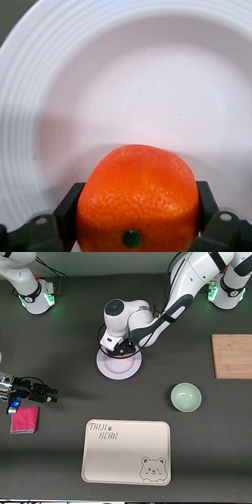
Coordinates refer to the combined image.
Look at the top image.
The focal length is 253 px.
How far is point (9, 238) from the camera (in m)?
0.11
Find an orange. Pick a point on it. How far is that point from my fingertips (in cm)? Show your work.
Where the fingertips would meet: pixel (141, 203), depth: about 16.4 cm
Orange: pixel (138, 200), depth: about 11.0 cm
Forward = object depth - fingertip depth = 11.0 - 16.4 = -5.4 cm
Right of the fingertips: about 0.2 cm
Down from the fingertips: about -2.2 cm
Straight-line distance = sqrt(forward^2 + right^2 + down^2) = sqrt((-5.4)^2 + 0.2^2 + (-2.2)^2) = 5.8 cm
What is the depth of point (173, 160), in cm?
13.6
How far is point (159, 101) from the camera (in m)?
0.17
